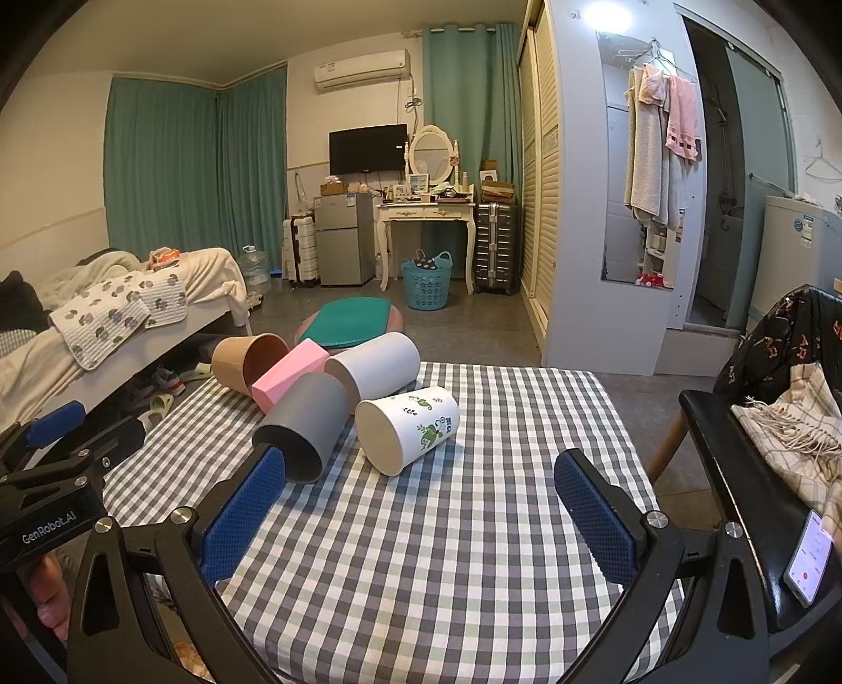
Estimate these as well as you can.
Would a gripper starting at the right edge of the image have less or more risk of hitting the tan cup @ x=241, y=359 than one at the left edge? Less.
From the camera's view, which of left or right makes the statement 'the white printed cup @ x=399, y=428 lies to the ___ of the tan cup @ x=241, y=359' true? Right.
